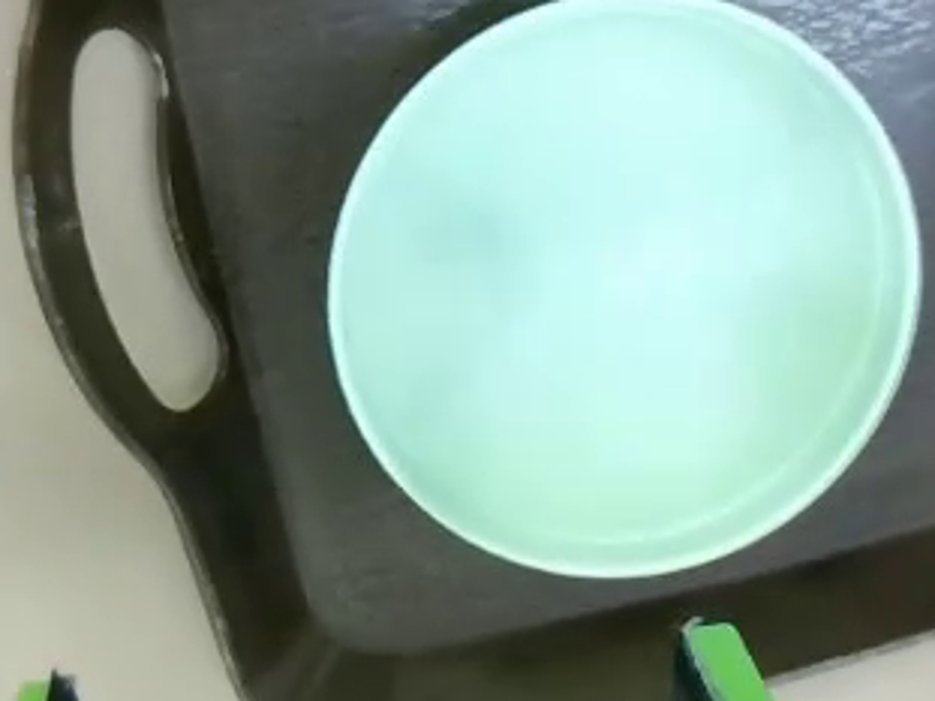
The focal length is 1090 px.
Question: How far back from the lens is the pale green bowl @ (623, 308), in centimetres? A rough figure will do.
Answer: 25 centimetres.

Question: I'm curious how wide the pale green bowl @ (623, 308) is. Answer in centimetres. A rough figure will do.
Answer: 11 centimetres.

